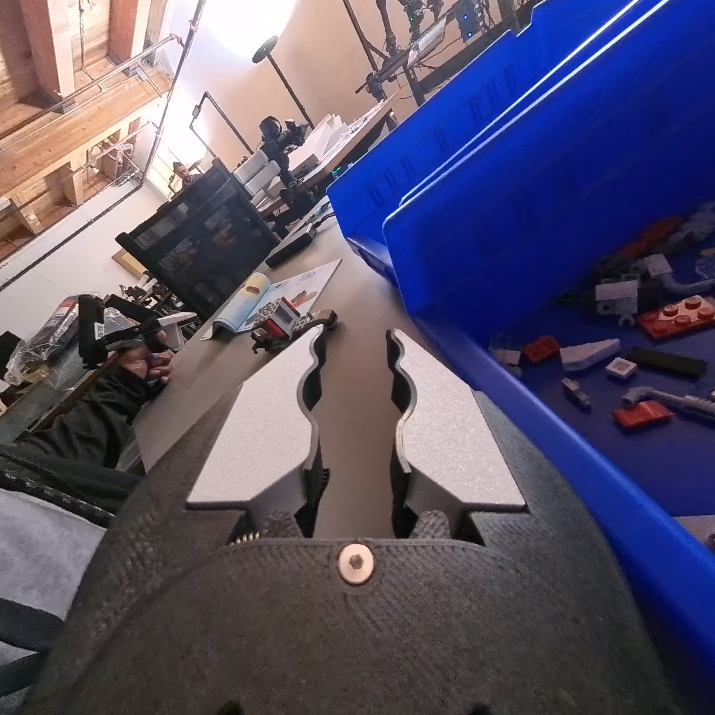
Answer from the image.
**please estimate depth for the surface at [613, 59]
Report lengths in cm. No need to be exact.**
~13 centimetres

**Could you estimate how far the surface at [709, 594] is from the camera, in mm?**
~61 millimetres

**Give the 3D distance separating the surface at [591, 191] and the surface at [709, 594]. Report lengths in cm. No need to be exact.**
~18 centimetres

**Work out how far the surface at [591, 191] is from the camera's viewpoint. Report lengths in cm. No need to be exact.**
~16 centimetres

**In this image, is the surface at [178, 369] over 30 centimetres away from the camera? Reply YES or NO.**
YES

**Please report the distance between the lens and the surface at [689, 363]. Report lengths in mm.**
~125 millimetres

